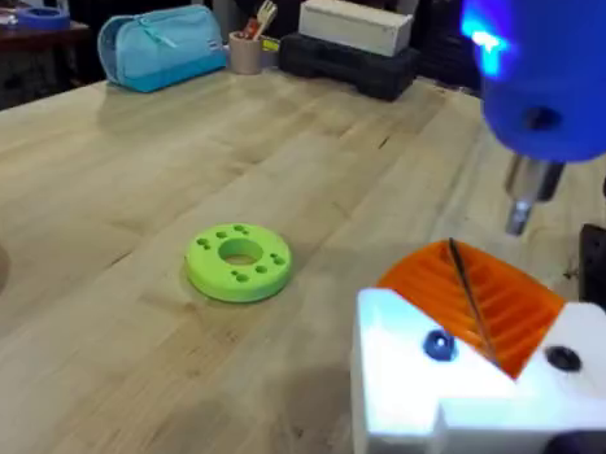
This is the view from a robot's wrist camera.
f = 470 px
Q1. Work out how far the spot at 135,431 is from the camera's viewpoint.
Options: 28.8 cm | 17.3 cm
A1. 28.8 cm

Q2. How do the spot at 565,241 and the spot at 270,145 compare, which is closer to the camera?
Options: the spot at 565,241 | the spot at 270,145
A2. the spot at 565,241

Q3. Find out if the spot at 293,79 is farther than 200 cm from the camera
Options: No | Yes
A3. No

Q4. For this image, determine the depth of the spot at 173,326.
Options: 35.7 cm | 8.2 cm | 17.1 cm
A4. 35.7 cm

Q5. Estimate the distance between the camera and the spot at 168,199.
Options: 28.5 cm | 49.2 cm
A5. 49.2 cm

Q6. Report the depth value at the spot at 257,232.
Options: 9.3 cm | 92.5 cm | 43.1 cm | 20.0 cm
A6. 43.1 cm

